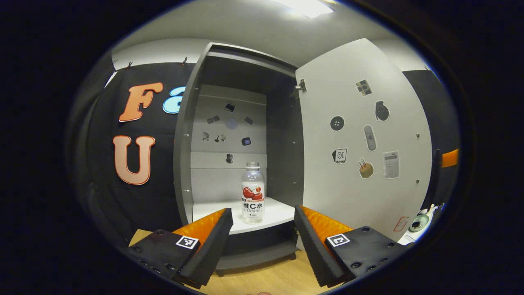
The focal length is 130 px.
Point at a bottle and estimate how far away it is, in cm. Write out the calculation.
Location: (254, 185)
Edge pixels: (242, 193), (265, 193)
Size in the image = 265 - 242 = 23 px
Physical size ≈ 6.2 cm
Distance = focal length * physical size / size in the image = 130 * 6.2 / 23 = 35.0 cm
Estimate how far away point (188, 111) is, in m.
0.27
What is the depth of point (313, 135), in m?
0.37
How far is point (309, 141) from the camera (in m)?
0.39
